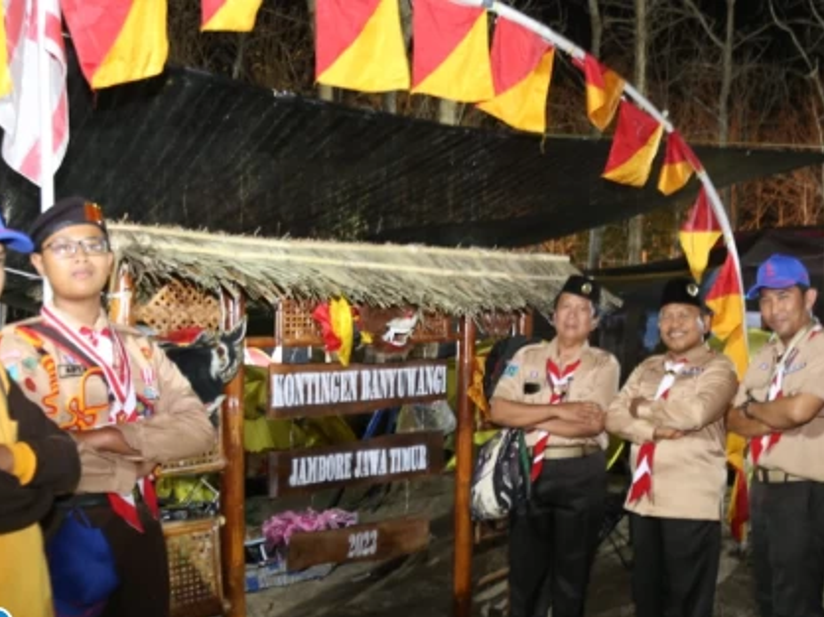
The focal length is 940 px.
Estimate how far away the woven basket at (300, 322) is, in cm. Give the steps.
Edge pixels: (274, 332), (319, 332)
True size ≈ 21.1 cm
Apparent size = 319 - 274 = 45 px
Depth = focal length × true size / apparent size = 940 × 21.1 / 45 = 440.8 cm
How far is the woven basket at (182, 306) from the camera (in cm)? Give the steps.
Edge pixels: (132, 313), (220, 306)
True size ≈ 36.5 cm
Apparent size = √((220 - 132)² + (313 - 306)²) = 88 px
Depth = focal length × true size / apparent size = 940 × 36.5 / 88 = 389.9 cm
